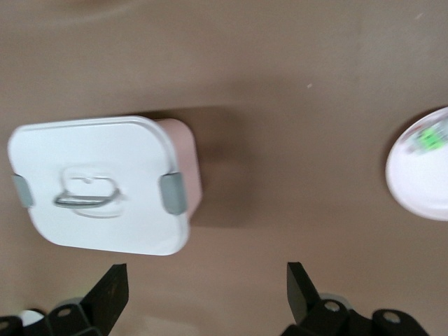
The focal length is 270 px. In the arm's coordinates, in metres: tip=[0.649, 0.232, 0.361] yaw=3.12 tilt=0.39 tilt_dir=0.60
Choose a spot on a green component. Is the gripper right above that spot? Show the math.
Green component: pixel (430, 139)
Going straight down, the gripper lands at: (281, 137)
Gap right in the image: about 0.221 m
Gap up in the image: about 0.017 m
Image right, in the arm's axes = (cos(yaw), sin(yaw)) = (cos(3.12), sin(3.12)) = (-1.000, 0.022)
Image up, in the arm's axes = (-sin(yaw), cos(yaw)) = (-0.022, -1.000)
Move = gap right * image right + gap up * image up = 0.221 * (-1.000, 0.022) + 0.017 * (-0.022, -1.000) = (-0.221, -0.012) m
New position = tip + move = (0.649, 0.232) + (-0.221, -0.012) = (0.428, 0.220) m
Length of the move = sqrt((-0.221)^2 + (-0.012)^2) = 0.221 m
Lined up (within 0.02 m)? 0.221 >= 0.02, so no
